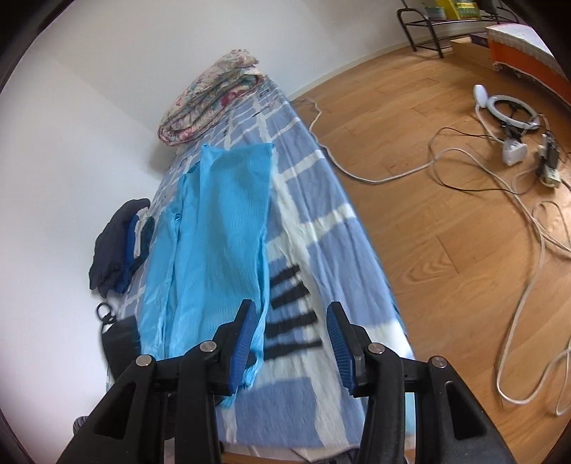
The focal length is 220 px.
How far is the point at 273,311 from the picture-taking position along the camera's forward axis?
9.89 inches

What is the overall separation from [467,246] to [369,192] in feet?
1.100

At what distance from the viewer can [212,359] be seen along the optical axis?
7.1 centimetres

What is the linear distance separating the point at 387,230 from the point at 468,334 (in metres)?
0.337

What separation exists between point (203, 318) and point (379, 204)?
1.747 feet

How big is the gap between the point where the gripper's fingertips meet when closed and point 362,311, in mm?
96

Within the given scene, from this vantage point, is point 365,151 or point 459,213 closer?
point 459,213

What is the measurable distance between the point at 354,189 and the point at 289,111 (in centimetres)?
31.6

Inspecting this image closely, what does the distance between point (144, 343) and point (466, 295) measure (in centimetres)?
73.0

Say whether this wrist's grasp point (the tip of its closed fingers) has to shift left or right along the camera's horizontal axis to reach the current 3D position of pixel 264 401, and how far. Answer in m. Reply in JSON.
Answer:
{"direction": "left", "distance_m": 0.029}

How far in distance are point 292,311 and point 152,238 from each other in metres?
0.722

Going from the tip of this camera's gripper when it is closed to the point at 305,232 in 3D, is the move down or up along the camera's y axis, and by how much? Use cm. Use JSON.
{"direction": "up", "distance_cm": 5.5}

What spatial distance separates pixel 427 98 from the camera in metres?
0.646

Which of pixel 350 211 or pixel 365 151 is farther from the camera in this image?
pixel 365 151

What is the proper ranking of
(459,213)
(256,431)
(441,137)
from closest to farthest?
(256,431)
(459,213)
(441,137)

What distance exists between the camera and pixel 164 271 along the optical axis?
18.94 inches

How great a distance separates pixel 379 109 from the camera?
2.588ft

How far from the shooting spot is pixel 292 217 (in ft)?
1.009

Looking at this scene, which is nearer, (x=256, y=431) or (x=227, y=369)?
(x=227, y=369)

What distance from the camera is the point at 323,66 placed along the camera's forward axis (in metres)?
1.215

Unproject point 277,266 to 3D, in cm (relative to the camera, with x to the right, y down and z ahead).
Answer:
(-1.5, 2.3, 28.1)

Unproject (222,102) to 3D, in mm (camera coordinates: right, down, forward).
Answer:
(-379, -815, 1000)

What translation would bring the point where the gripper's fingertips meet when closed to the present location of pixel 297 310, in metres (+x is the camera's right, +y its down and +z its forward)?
(0.007, 0.032, 0.105)

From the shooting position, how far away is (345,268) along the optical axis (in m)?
0.226

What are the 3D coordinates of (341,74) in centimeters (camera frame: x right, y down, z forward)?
(39.1, -130.8, 123.9)

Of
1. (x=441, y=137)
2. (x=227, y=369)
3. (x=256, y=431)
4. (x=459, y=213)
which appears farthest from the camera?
(x=441, y=137)

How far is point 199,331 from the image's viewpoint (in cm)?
31.1
